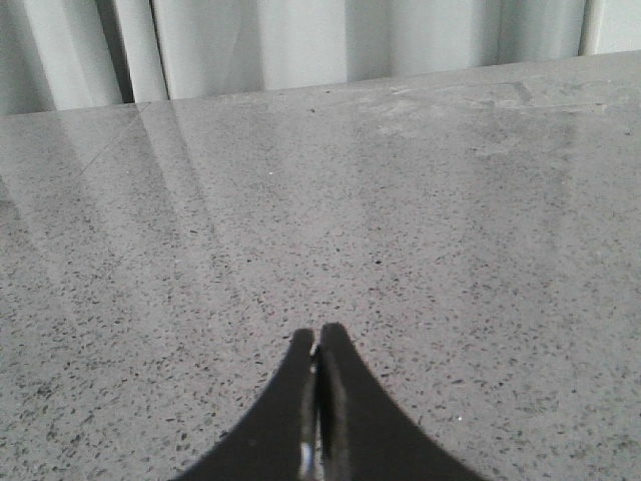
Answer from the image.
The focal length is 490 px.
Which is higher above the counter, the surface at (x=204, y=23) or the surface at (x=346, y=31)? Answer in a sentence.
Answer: The one that's higher is the surface at (x=204, y=23).
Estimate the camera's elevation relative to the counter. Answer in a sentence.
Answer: The camera is 0.152 m above the counter.
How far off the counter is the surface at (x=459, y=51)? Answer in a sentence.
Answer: The surface at (x=459, y=51) is 0.020 m above the counter.
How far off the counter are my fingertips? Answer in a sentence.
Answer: The tool tip's height over the counter is 0.067 m.
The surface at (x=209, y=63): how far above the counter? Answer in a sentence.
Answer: The surface at (x=209, y=63) is 0.037 m above the counter.
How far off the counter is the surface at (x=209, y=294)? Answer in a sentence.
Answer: Relative to the counter, the height of the surface at (x=209, y=294) is 0.000 m.
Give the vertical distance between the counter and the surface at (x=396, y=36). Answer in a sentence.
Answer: The surface at (x=396, y=36) is 0.044 m above the counter.
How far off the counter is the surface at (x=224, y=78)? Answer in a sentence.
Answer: The surface at (x=224, y=78) is 0.016 m above the counter.
